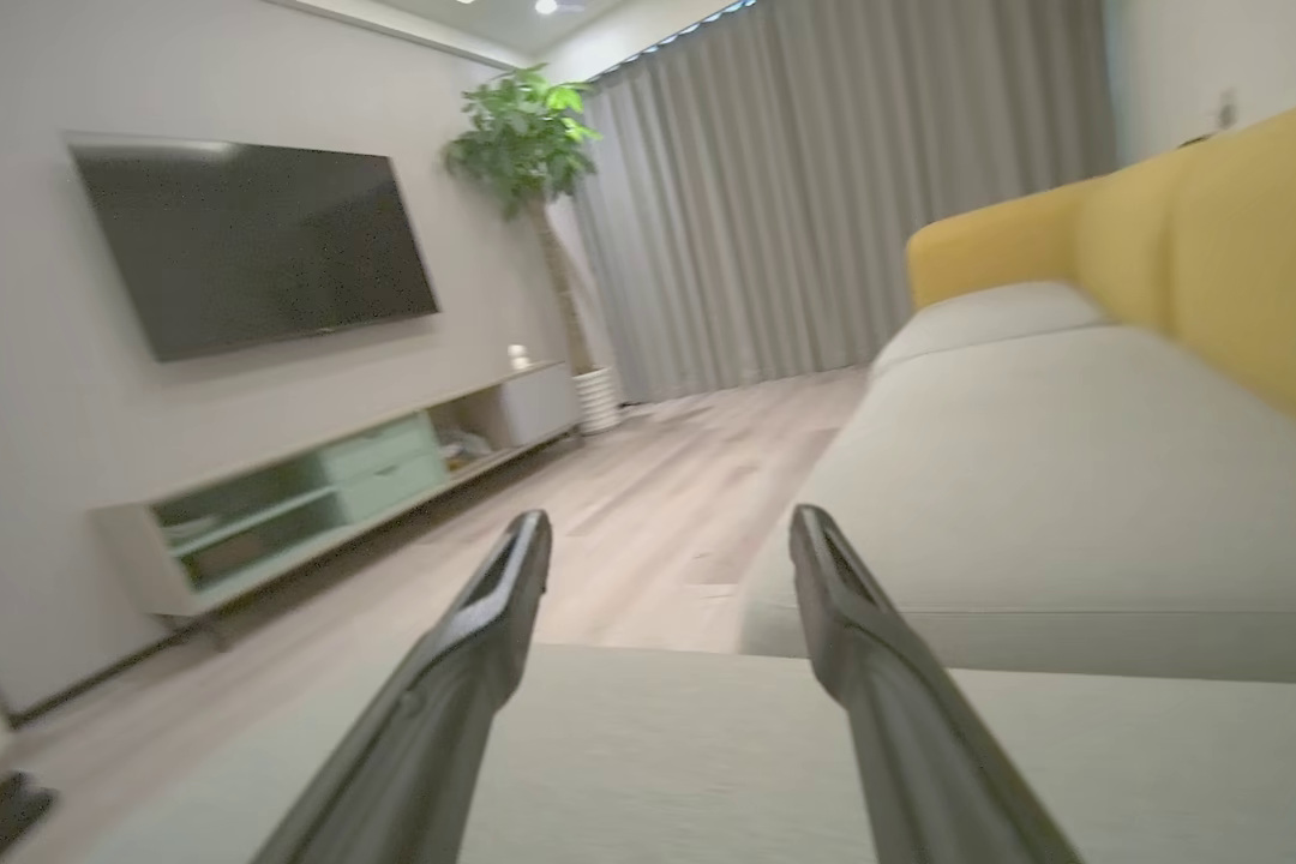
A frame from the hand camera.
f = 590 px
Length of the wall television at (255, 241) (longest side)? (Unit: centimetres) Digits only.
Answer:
114.3
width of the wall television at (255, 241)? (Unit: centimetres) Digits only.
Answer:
73.0
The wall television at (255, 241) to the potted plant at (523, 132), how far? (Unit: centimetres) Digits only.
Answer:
142.6
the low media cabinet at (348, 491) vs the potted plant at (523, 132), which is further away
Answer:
potted plant
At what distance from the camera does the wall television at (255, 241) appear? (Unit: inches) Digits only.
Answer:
82.5
